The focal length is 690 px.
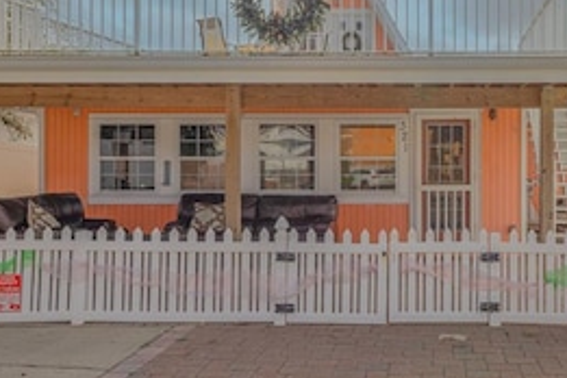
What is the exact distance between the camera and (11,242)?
8.01 meters

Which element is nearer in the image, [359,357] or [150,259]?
[359,357]

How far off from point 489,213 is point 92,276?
19.8ft

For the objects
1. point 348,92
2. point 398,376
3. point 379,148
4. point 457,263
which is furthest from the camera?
point 379,148

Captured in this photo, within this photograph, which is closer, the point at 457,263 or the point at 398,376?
the point at 398,376

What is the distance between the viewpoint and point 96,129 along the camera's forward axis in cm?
1231

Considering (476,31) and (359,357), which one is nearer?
(359,357)

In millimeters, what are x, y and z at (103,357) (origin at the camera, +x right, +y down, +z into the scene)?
(-1444, 1413, 6407)

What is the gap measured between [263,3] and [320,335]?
3948 mm

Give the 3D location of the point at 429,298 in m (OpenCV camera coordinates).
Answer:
(1.50, 1.13, 7.01)

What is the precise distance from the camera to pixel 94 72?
860 cm

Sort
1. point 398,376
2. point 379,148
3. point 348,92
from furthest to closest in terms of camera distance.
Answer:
point 379,148 → point 348,92 → point 398,376

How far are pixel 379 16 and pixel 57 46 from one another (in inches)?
176

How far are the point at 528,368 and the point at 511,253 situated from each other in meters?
1.55

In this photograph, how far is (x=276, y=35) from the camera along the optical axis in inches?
328

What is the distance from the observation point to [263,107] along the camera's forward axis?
9.28 m

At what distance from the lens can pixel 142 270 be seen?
7.68 metres

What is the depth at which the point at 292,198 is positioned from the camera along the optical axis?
11191mm

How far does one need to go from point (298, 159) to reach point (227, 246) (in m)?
4.35

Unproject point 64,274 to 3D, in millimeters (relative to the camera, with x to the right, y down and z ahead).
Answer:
(-2163, 873, 7892)

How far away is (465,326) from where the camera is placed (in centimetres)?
681

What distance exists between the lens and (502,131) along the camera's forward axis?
35.6 ft

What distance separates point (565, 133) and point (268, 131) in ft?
17.2
